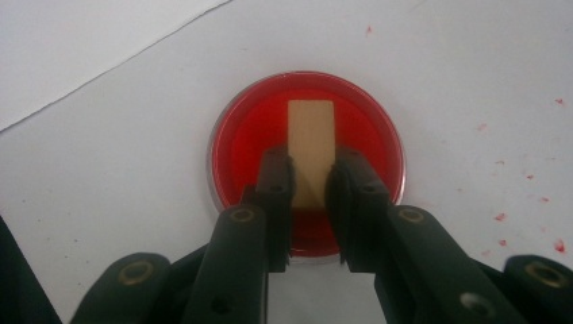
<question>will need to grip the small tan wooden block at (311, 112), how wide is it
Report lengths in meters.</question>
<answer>0.014 m</answer>
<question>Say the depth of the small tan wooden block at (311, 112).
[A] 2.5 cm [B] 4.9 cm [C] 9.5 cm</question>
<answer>C</answer>
